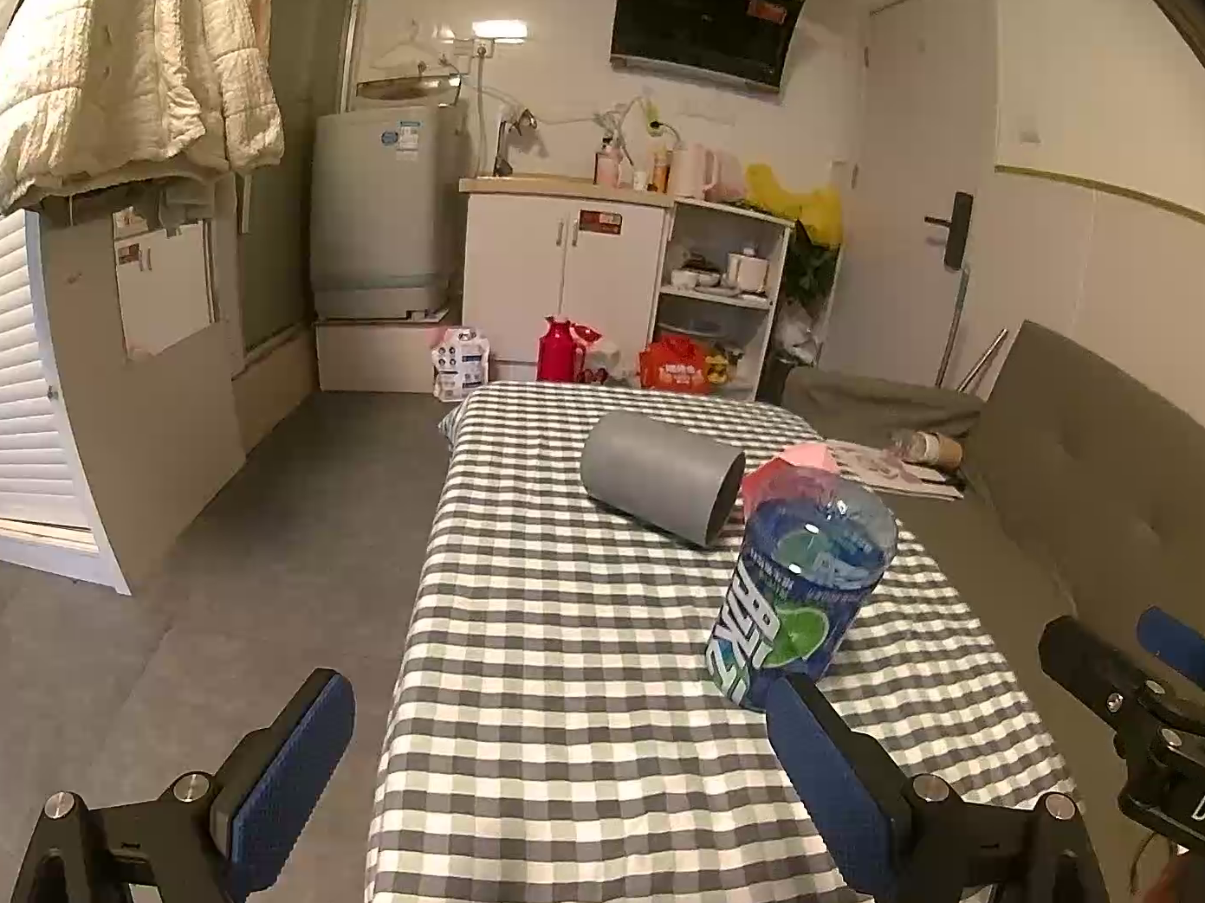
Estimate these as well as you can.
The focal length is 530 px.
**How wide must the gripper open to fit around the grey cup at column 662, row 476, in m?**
0.07 m

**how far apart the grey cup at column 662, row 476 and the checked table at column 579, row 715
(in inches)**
7 in

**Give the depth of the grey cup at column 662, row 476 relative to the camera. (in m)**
0.34 m

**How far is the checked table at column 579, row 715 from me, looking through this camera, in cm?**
24 cm

